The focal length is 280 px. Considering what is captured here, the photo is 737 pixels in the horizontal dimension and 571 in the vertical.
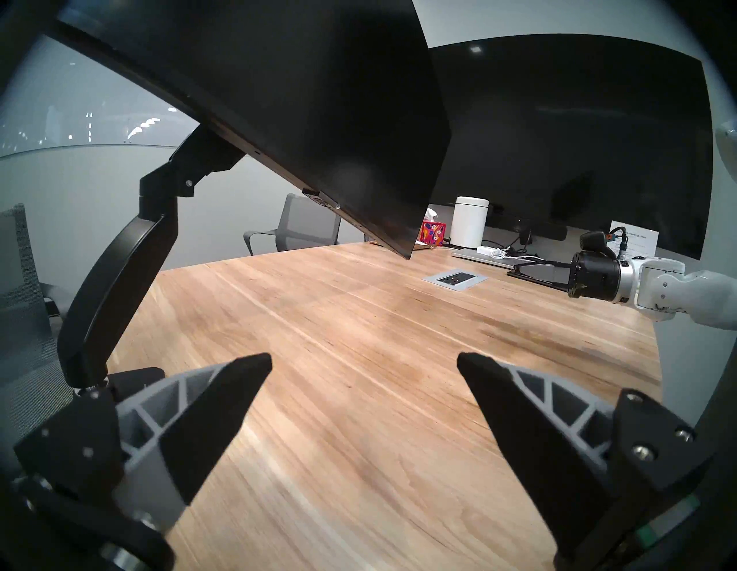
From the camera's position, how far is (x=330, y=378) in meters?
0.364

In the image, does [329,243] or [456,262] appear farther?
[329,243]

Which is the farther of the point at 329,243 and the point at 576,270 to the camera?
the point at 329,243

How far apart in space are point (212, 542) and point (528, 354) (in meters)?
0.506

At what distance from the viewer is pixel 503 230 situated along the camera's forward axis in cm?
152.2

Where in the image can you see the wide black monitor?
[310,107]

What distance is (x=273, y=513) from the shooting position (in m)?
0.194

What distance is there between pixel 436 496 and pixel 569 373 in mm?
338

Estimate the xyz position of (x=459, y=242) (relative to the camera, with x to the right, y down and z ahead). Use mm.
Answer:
(484, -220, 1451)

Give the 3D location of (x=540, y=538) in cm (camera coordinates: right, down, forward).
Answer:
(14.2, 20.9, 17.7)

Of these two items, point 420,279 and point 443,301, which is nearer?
point 443,301

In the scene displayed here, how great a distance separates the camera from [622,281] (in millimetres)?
395

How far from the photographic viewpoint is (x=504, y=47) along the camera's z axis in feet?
4.072

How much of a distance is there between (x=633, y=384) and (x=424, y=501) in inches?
17.11

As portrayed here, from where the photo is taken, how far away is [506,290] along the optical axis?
2.684 feet

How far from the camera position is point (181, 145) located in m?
0.294

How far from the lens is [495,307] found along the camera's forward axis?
2.199ft

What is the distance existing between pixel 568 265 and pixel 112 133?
2631mm
